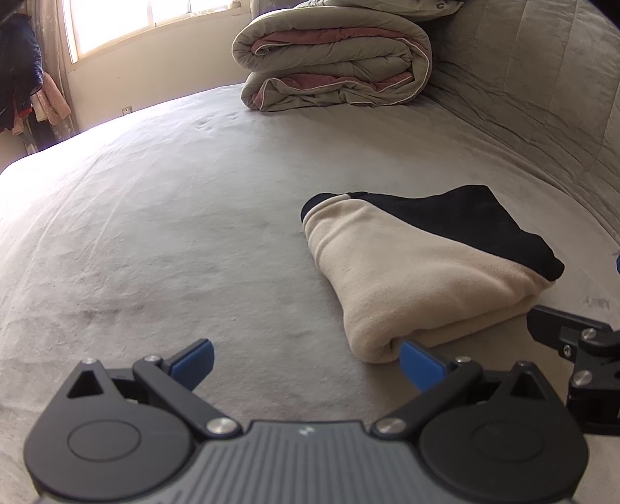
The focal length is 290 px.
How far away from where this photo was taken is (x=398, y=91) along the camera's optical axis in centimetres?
59.7

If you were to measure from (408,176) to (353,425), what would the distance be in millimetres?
372

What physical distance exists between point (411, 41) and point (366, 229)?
656 millimetres

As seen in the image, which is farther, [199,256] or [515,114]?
[515,114]

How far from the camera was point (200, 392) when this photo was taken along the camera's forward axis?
7.53 inches

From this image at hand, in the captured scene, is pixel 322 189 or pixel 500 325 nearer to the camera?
pixel 500 325

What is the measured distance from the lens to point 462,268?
0.591 feet

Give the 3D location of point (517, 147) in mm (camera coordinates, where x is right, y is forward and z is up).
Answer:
(408, 410, 241)

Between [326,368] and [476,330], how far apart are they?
0.120m

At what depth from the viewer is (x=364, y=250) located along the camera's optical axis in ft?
0.708

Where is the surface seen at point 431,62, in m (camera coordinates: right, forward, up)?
(0.326, 0.552, 0.546)

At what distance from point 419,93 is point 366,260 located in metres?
0.737

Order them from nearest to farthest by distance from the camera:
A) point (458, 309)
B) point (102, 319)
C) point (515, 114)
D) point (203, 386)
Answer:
1. point (458, 309)
2. point (203, 386)
3. point (102, 319)
4. point (515, 114)

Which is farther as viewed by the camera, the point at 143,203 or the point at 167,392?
the point at 143,203

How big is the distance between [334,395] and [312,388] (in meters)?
0.016

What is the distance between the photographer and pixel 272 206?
33.7 centimetres

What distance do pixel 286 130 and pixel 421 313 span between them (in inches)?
18.39

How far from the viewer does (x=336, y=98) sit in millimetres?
612

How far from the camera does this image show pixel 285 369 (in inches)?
7.95

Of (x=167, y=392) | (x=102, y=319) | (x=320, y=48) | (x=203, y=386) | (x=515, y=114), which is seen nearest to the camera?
(x=167, y=392)

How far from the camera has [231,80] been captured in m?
1.732

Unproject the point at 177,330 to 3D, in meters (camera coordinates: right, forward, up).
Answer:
(-0.109, 0.228, -0.049)

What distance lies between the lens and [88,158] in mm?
591
